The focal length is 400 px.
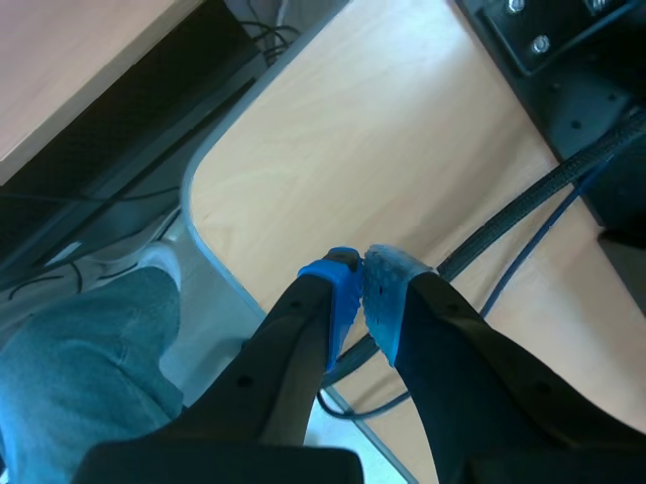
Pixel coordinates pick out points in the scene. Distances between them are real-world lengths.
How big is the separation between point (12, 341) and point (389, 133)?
0.565 m

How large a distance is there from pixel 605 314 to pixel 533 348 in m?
0.062

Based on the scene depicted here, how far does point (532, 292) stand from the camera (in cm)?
30.2

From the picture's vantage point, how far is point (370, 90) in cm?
26.6

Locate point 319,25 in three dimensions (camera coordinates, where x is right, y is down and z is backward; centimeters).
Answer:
(-0.5, -14.6, -25.7)

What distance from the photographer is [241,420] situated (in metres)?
0.060

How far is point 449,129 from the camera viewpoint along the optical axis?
10.78 inches

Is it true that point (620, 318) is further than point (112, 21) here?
Yes

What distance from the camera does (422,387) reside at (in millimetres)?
97

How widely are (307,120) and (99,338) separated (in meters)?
0.502

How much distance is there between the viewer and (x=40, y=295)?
791 mm

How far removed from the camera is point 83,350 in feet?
1.802

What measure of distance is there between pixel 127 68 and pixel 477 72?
247 millimetres

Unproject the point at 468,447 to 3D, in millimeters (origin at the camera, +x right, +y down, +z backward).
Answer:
(28, 39, -77)

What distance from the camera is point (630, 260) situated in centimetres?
27.2

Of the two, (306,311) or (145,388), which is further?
(145,388)

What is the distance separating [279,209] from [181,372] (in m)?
0.913

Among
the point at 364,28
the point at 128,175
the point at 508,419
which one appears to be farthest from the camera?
the point at 128,175

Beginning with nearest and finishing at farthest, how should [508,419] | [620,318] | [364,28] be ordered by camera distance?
[508,419] < [364,28] < [620,318]

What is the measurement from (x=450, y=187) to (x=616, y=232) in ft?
0.409

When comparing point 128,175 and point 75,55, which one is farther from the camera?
point 128,175

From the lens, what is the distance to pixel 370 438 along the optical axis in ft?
1.046

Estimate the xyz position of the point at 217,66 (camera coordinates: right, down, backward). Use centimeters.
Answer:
(-11.4, -19.3, -41.3)
